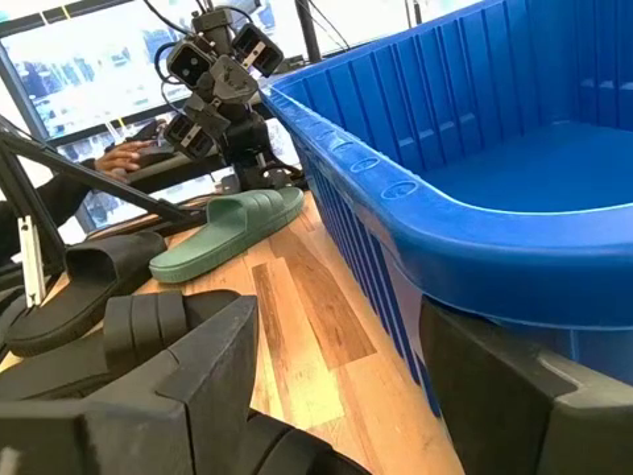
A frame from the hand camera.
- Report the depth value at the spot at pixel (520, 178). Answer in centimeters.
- around 51.2 centimeters
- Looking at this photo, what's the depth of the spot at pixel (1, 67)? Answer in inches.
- around 114.5 inches
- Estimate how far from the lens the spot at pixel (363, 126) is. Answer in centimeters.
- around 56.3 centimeters
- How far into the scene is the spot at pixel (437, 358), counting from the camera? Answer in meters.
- around 0.096 meters
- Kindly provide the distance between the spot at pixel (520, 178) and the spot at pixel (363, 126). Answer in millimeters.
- around 200 millimeters
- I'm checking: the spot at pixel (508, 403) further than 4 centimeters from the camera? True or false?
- true
